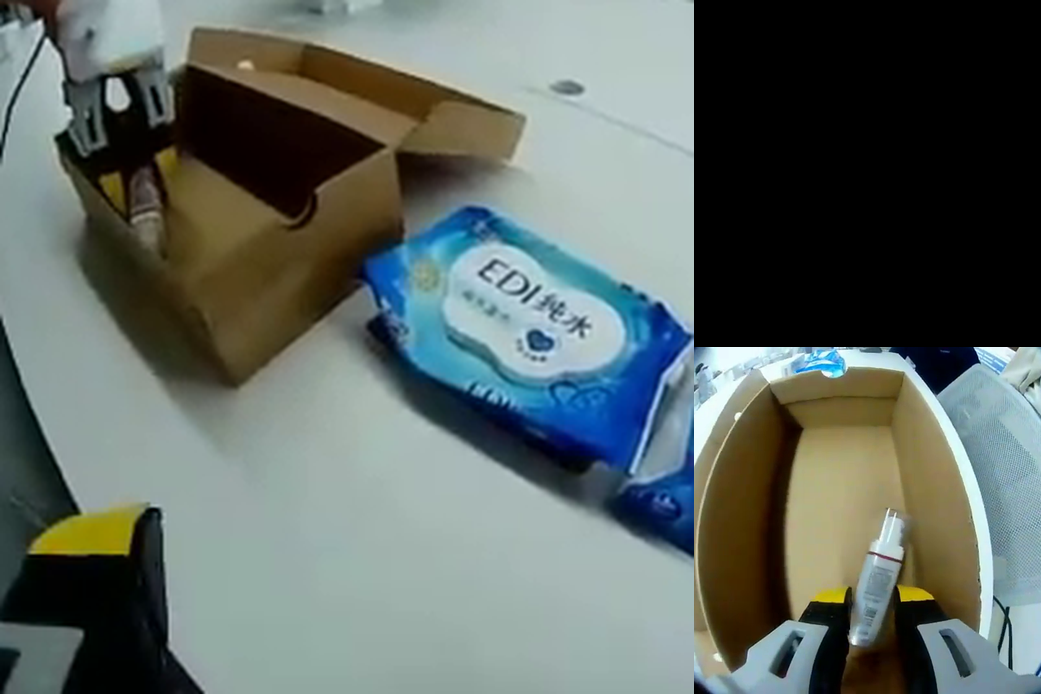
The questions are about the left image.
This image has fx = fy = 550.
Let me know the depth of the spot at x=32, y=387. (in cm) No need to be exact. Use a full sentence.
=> From where the picture was taken, the spot at x=32, y=387 is about 36 cm away.
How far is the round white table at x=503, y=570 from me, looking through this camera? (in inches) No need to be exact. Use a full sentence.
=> The distance from the camera to the round white table at x=503, y=570 is 9 in.
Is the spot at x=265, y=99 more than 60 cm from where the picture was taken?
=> No
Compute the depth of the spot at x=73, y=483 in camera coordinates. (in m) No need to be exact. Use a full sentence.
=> From the lens, the spot at x=73, y=483 is about 0.31 m away.
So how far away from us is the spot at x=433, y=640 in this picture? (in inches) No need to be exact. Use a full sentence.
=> The camera is separated from the spot at x=433, y=640 by 9 in.
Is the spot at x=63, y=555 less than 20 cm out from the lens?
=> Yes
